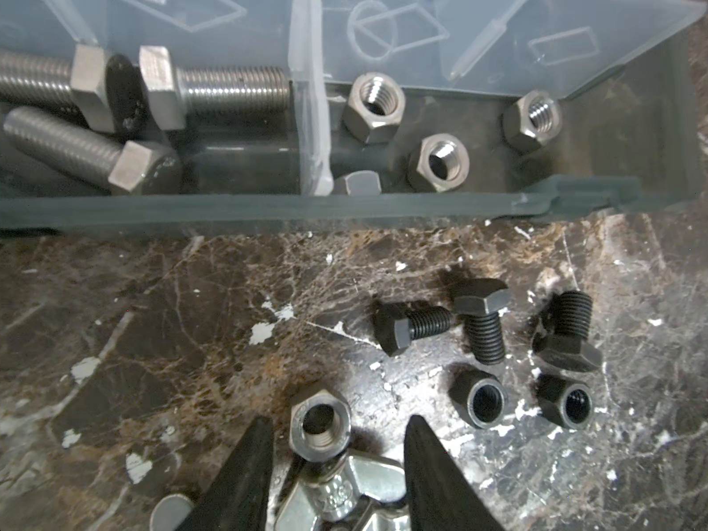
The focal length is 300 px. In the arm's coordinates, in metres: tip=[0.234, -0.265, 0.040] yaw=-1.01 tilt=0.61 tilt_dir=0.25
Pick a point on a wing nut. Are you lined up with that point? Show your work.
Wing nut: at (353, 487)
Where the gripper would land if lowered straight down: (324, 413)
Error right in the image ≈ 0.011 m
Error up in the image ≈ -0.026 m
Image right, in the arm's axes = (cos(yaw), sin(yaw)) = (cos(-1.01), sin(-1.01)) = (0.532, -0.847)
Image up, in the arm's axes = (-sin(yaw), cos(yaw)) = (0.847, 0.532)
Move = error right · image right + error up · image up = 0.011 · (0.532, -0.847) + (-0.026) · (0.847, 0.532) = (-0.016, -0.023) m
Goal = tip + move = (0.234, -0.265) + (-0.016, -0.023) = (0.218, -0.288) m
Distance to move = √((-0.016)² + (-0.023)²) = 0.028 m
Lined up (within 0.02 m)? 0.028 ≥ 0.02, so no
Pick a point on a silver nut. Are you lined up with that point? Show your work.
Silver nut: at (320, 429)
Where the gripper would land if lowered straight down: (324, 413)
Error right in the image ≈ 0.000 m
Error up in the image ≈ -0.011 m
Image right, in the arm's axes = (cos(yaw), sin(yaw)) = (cos(-1.01), sin(-1.01)) = (0.532, -0.847)
Image up, in the arm's axes = (-sin(yaw), cos(yaw)) = (0.847, 0.532)
Move = error right · image right + error up · image up = 0.000 · (0.532, -0.847) + (-0.011) · (0.847, 0.532) = (-0.009, -0.006) m
Goal = tip + move = (0.234, -0.265) + (-0.009, -0.006) = (0.225, -0.271) m
Distance to move = √((-0.009)² + (-0.006)²) = 0.011 m
Lined up (within 0.02 m)? 0.011 < 0.02, so yes
